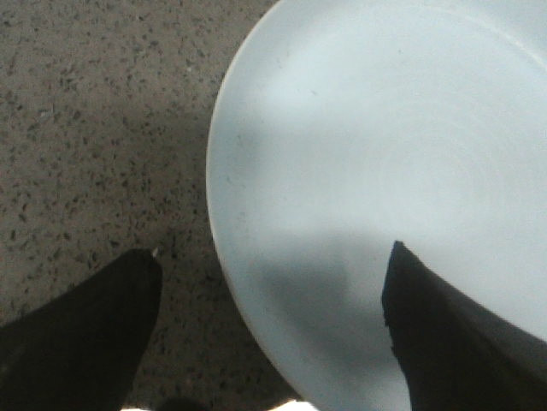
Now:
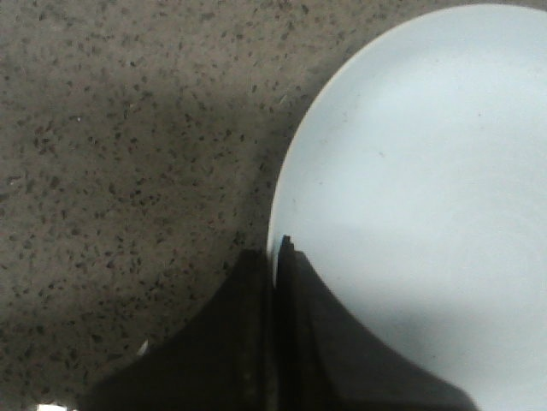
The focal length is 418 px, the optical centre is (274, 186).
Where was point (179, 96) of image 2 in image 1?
[182, 45]
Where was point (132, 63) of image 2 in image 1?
[141, 18]
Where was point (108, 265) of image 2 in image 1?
[122, 186]
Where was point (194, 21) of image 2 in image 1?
out of view
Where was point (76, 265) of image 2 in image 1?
[95, 185]
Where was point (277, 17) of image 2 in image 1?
out of view
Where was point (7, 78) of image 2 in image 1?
[35, 30]
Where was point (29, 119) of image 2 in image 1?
[54, 64]
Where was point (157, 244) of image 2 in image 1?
[164, 169]
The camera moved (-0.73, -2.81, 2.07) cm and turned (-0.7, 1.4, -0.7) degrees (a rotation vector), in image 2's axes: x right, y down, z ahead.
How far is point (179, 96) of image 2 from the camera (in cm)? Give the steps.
Same point in image 1: (182, 45)
Lens distortion: small
Corrected for the turn = (182, 45) rotated by (0.7, -1.4, 0.7) degrees = (173, 37)
Disparity in y = 37 - 96 = -59 px
Pixels from centre = 37 - 186 = -149 px
Depth = (focal length × move down - pixels from centre × move ahead) / disparity = (418 × (-2.81) - (-149) × 2.07) / (-59) = (-1174.58 - (-308.43)) / (-59) = -866.15 / (-59) = 14.7 cm
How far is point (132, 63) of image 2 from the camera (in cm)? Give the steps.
Same point in image 1: (141, 18)
Lens distortion: small
Corrected for the turn = (141, 18) rotated by (0.7, -1.4, 0.7) degrees = (131, 9)
Disparity in y = 9 - 63 = -54 px
Pixels from centre = 9 - 186 = -177 px
Depth = (focal length × move down - pixels from centre × move ahead) / disparity = (418 × (-2.81) - (-177) × 2.07) / (-54) = (-1174.58 - (-366.39)) / (-54) = -808.19 / (-54) = 15.0 cm
